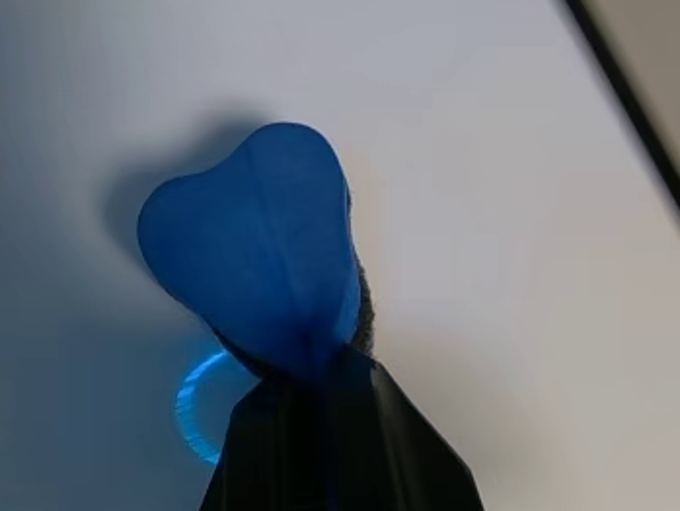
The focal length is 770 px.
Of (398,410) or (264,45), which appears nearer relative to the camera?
(398,410)

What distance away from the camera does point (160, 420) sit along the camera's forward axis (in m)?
0.18

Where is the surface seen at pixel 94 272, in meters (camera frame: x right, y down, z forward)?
(-0.059, 0.004, 0.183)

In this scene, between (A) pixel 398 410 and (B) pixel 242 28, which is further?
(B) pixel 242 28

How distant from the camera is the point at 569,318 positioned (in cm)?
19.0

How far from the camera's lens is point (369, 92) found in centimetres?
18.8

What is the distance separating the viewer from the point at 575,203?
0.627 feet

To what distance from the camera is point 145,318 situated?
183 mm

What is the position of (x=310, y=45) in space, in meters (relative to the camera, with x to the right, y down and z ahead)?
(-0.007, -0.050, 0.188)

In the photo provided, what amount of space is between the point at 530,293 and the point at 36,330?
12.0 cm

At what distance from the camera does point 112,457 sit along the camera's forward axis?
0.18 metres

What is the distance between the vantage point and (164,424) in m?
0.18

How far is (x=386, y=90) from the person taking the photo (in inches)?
7.42

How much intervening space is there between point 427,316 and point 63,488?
3.87 inches

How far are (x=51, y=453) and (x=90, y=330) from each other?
0.03 metres

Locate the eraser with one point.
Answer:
(260, 248)
